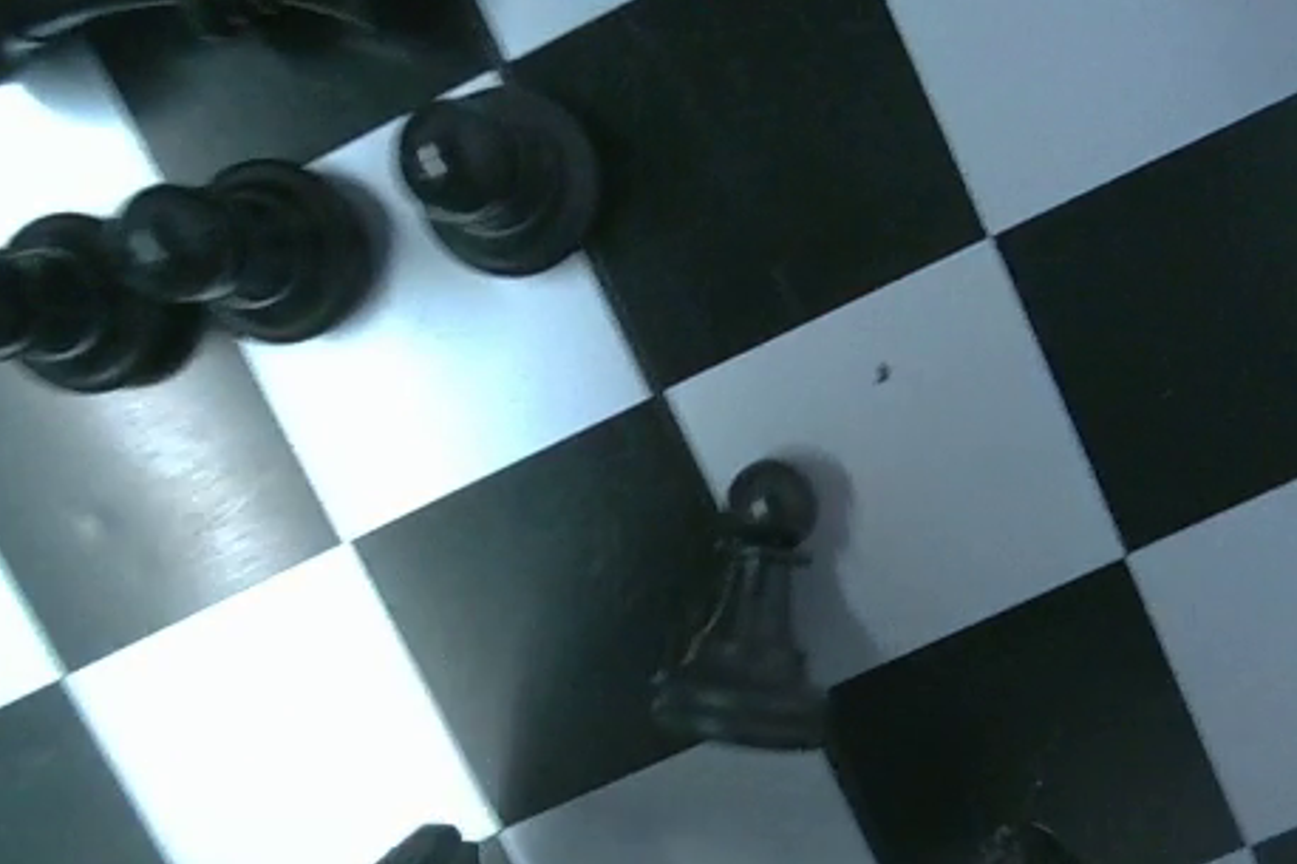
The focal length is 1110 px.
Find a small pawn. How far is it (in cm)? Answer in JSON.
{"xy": [38, 304], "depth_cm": 8.5}
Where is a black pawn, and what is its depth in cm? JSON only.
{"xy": [502, 171], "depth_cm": 7.9}
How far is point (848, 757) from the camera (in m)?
0.10
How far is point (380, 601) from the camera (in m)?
0.10
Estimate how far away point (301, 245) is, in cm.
9.0
